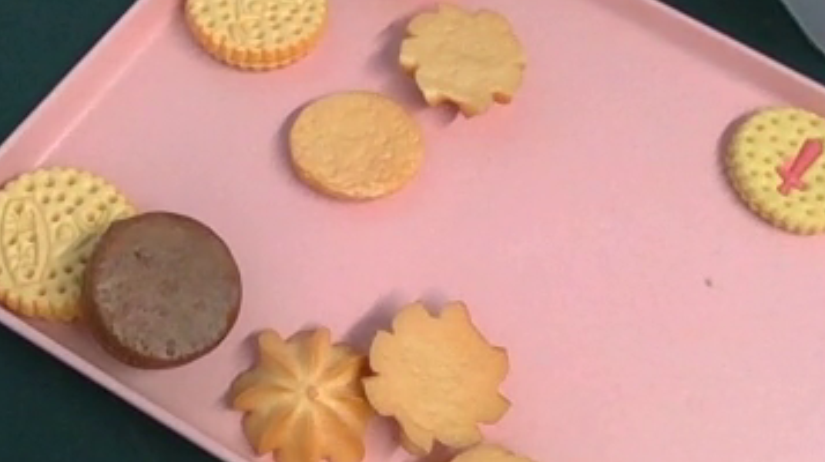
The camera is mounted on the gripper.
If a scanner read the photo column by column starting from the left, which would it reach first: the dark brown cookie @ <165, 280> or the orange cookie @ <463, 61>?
the dark brown cookie

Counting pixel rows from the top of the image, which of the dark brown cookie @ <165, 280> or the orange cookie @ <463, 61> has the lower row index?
the orange cookie

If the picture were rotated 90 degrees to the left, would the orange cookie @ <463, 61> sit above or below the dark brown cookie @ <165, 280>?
above

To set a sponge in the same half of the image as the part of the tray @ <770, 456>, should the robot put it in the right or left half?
right

